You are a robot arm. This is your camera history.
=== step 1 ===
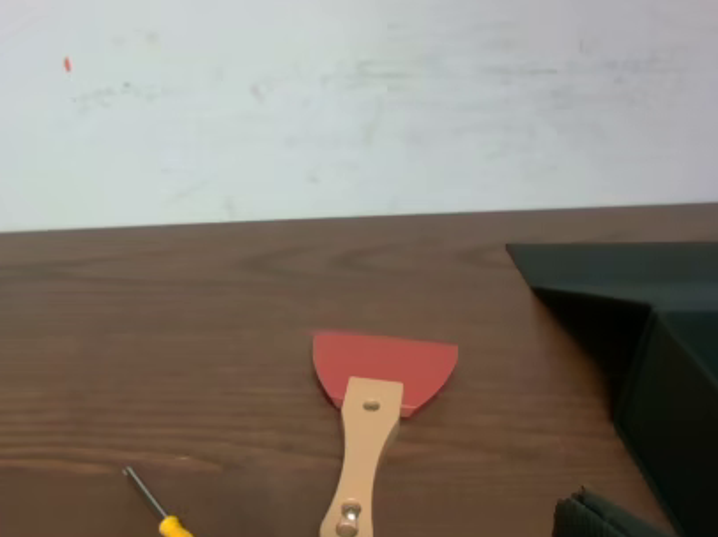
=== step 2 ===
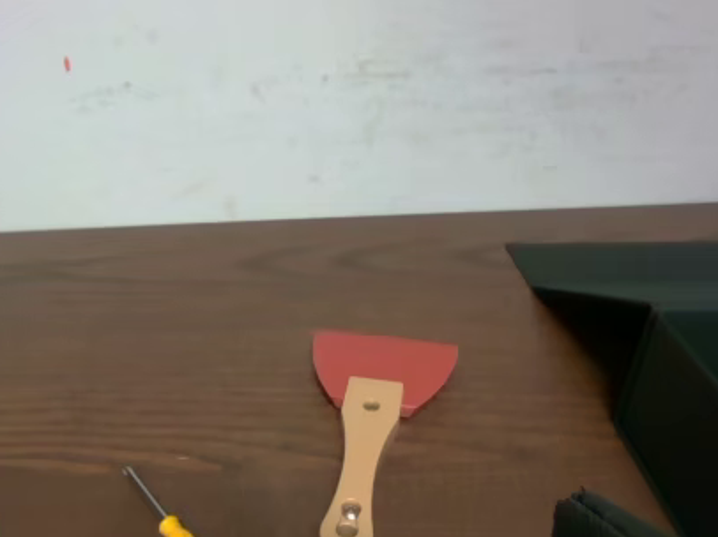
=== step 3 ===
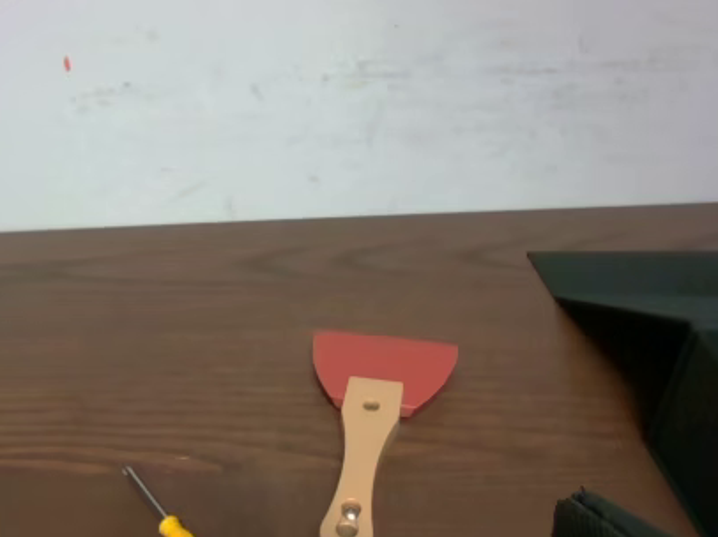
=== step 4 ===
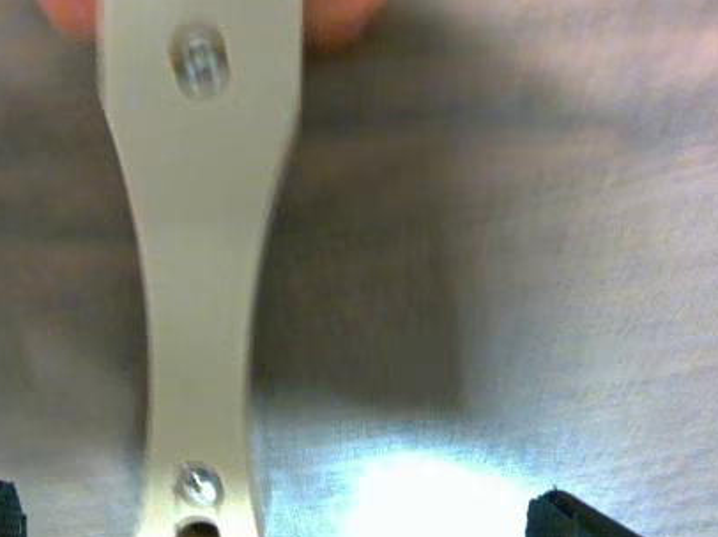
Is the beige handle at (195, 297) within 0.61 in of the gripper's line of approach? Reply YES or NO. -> NO
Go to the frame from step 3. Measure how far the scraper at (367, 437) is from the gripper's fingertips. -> 8.9 in
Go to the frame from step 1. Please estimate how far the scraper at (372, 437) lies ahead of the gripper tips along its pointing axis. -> 7.2 in
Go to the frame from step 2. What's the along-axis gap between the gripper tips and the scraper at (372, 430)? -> 7.4 in
